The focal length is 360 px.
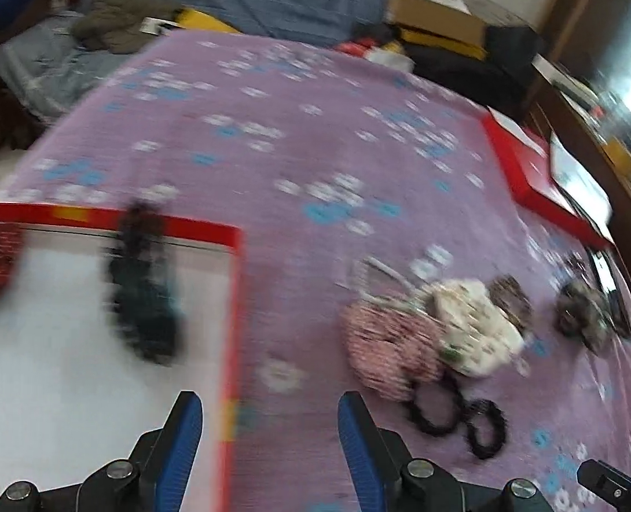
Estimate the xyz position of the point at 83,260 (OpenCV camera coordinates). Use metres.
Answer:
(-0.170, -0.002, 0.223)

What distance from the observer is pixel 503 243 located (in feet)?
1.278

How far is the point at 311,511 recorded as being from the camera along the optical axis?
0.178 metres

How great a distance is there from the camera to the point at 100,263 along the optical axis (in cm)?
22.7

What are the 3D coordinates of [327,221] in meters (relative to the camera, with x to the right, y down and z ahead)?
(0.012, -0.031, 0.323)

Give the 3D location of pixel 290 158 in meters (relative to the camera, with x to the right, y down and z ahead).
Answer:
(-0.024, -0.103, 0.365)

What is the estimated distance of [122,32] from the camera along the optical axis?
3.803 feet

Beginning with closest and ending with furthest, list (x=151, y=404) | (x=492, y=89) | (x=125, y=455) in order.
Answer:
(x=125, y=455) → (x=151, y=404) → (x=492, y=89)

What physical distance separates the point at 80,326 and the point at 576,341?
1.646 ft

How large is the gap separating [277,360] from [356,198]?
189 mm

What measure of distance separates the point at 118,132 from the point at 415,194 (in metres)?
0.332

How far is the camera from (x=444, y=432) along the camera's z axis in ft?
0.753

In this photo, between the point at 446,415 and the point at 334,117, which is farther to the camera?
the point at 334,117

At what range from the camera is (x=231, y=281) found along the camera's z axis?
0.254 metres

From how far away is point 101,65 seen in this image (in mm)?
1051

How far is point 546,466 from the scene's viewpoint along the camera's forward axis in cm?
23.6

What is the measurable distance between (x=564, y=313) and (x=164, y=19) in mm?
1647

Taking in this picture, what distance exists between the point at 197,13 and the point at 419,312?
1.538m

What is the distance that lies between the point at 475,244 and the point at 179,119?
1.171 feet

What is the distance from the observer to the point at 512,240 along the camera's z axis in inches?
15.73

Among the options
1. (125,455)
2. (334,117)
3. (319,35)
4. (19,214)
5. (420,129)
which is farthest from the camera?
(319,35)

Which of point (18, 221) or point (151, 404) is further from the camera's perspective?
point (18, 221)

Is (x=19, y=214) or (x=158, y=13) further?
(x=158, y=13)
